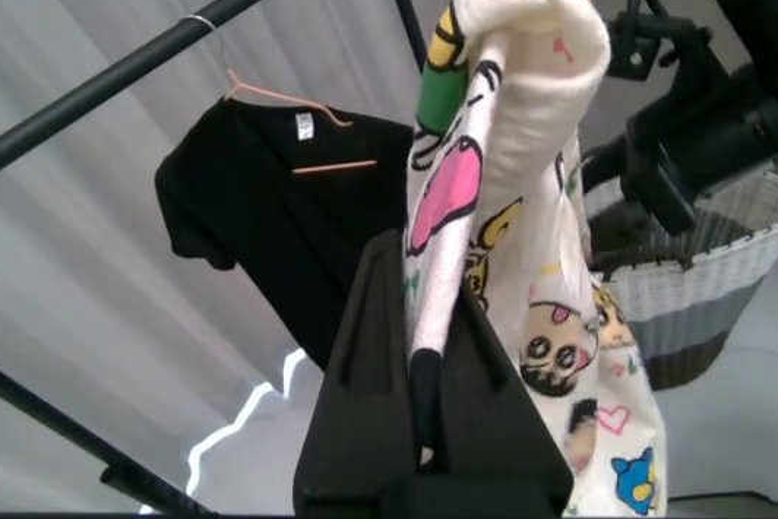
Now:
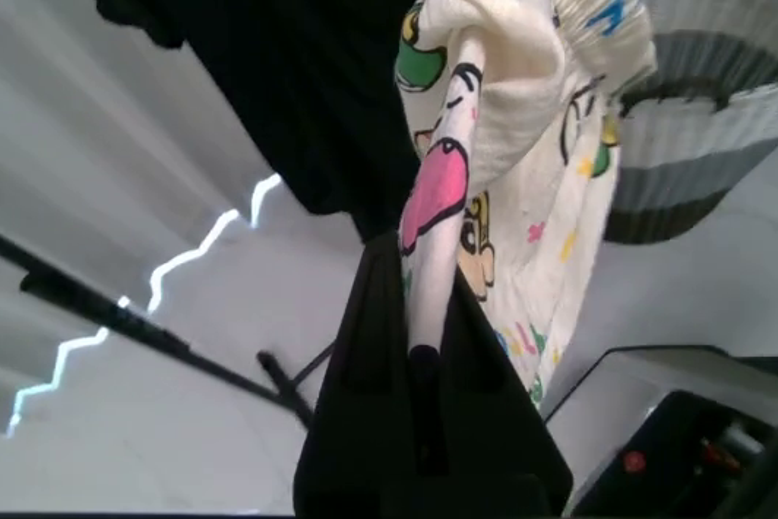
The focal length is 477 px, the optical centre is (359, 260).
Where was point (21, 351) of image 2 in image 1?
out of view
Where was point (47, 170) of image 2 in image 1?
[106, 360]
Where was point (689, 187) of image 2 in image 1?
[687, 334]
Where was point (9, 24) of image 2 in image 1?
[93, 246]
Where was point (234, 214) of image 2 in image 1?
[267, 387]
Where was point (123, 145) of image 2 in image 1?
[173, 333]
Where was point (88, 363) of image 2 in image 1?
out of view
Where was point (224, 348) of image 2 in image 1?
out of view
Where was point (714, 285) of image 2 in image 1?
[744, 426]
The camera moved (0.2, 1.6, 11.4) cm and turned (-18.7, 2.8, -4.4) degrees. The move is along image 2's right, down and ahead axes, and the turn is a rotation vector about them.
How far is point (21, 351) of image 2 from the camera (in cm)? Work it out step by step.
Same point in image 1: out of view, so can't triangulate
Depth ≈ 134.0 cm
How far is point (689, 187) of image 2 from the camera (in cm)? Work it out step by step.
Same point in image 1: (687, 334)
Lens distortion: small
Without the rotation = (687, 334) rotated by (18.7, -2.8, 4.4) degrees = (652, 201)
Disparity in x = 652 − 689 = -37 px
Pixels from centre = 652 − 359 = 293 px
Depth = (focal length × move right − pixels from centre × move ahead) ÷ disparity = (477 × 0.2 − 293 × 11.4) ÷ (-37) = (95.4 − 3340.2) ÷ (-37) = -3244.8 ÷ (-37) = 87.7 cm
